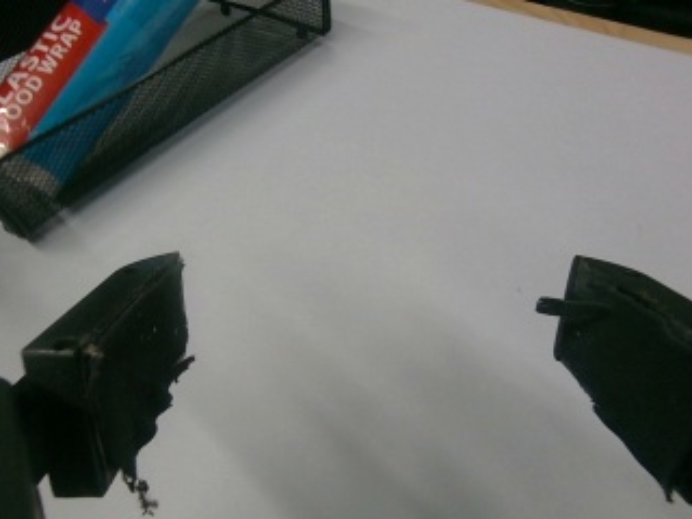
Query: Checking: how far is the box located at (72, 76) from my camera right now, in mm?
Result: 270 mm
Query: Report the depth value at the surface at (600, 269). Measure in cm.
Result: 8 cm
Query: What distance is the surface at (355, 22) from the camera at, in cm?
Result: 44 cm
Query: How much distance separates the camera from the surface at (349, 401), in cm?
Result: 22 cm
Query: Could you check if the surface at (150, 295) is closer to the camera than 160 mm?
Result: Yes
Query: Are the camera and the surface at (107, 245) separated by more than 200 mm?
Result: Yes
